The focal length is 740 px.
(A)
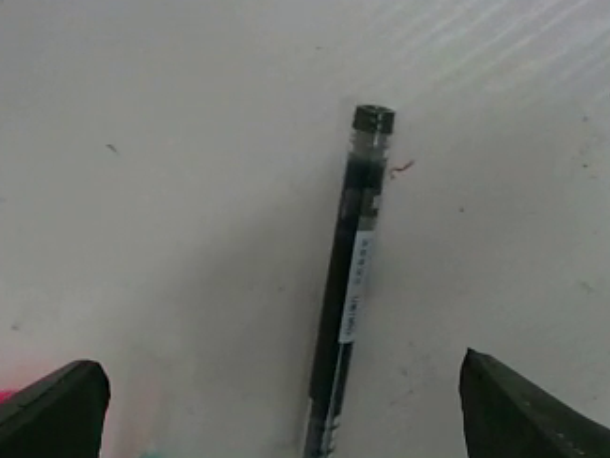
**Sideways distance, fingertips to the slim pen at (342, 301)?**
Something like 14 mm to the right.

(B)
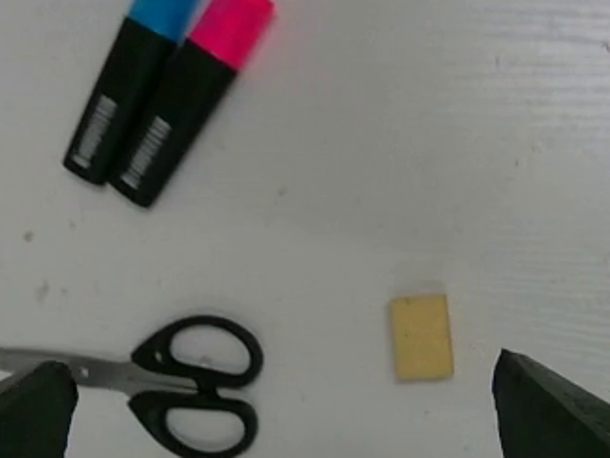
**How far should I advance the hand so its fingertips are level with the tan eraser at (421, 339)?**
Around 88 mm forward.

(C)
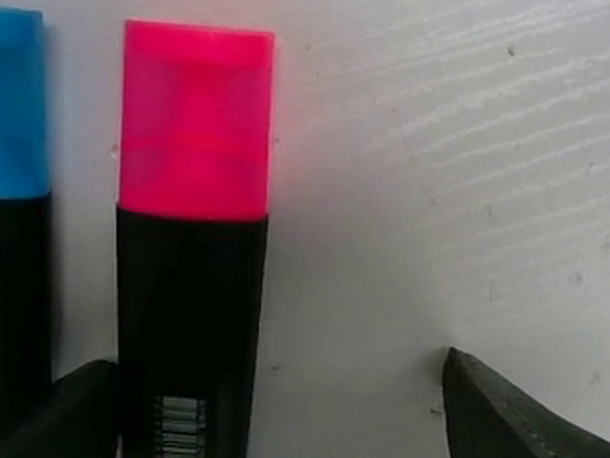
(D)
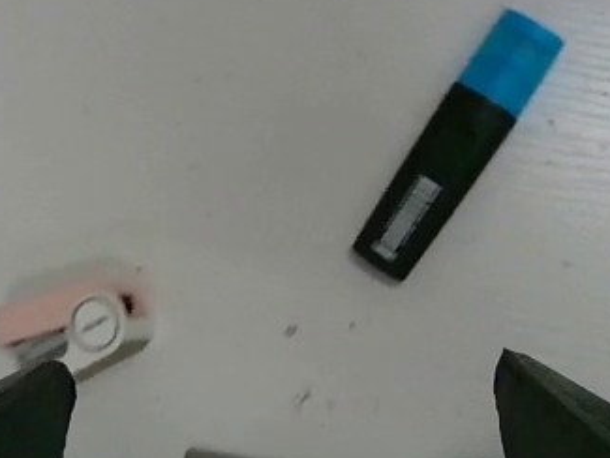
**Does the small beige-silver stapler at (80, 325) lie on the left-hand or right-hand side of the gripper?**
I'm going with left.

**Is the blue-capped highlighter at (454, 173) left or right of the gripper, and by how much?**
Around 59 mm to the right.

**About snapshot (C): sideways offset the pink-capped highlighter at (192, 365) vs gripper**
Best guess: 16 mm to the left.

